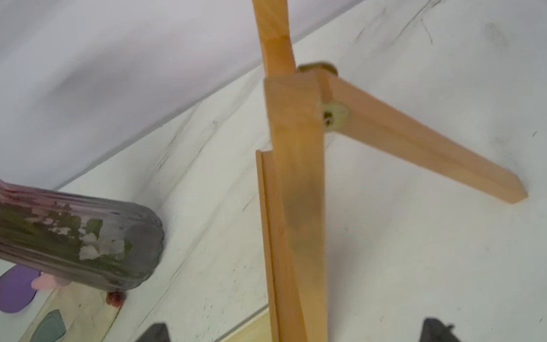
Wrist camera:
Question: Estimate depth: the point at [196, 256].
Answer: 41.1 centimetres

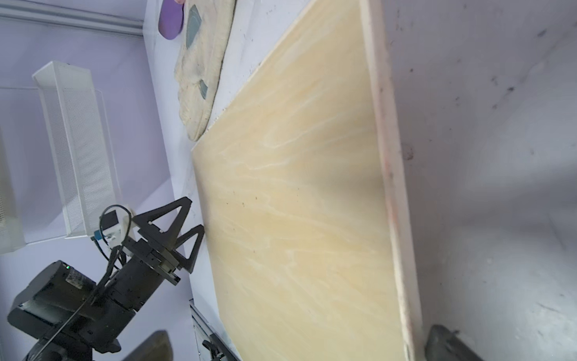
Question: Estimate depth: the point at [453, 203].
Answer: 13.2 centimetres

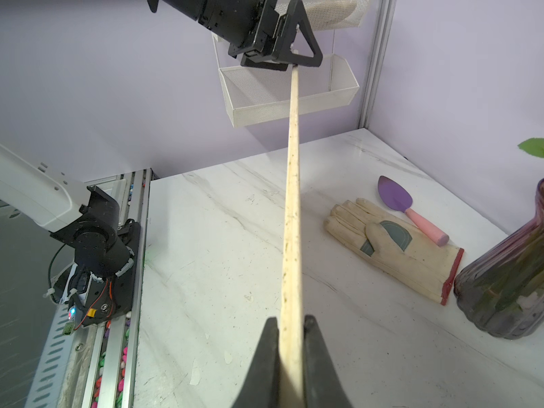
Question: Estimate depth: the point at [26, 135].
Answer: 56.4 centimetres

